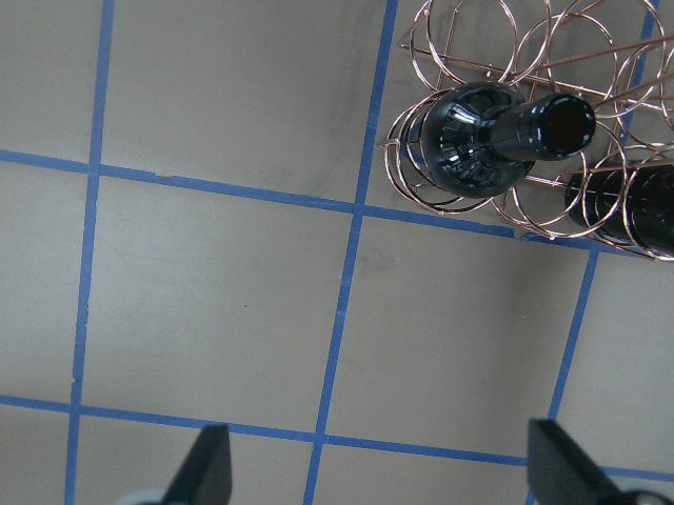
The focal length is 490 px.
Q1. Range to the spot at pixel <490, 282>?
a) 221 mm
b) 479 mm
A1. b)

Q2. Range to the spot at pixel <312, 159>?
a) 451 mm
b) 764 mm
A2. a)

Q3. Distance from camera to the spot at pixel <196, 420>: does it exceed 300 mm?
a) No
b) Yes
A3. b)

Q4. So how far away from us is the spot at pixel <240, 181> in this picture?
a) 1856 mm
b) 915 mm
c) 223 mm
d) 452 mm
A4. d)

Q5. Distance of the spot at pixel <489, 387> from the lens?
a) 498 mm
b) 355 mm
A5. a)

